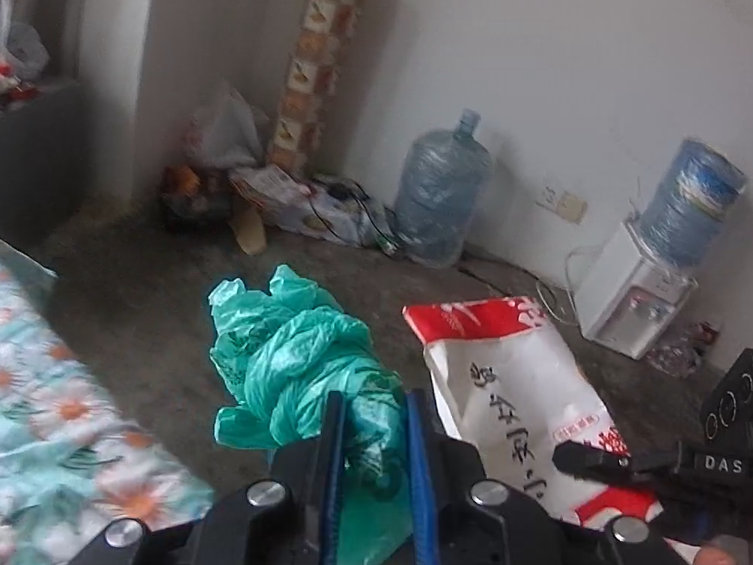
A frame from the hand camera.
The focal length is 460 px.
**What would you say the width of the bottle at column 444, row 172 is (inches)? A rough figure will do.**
10 inches

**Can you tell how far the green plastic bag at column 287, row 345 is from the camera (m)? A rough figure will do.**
0.13 metres

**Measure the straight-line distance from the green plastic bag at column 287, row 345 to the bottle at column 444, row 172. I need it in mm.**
1282 millimetres

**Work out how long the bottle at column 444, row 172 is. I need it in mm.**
510 millimetres

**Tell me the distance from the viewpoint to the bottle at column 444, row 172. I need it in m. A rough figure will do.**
1.32 metres

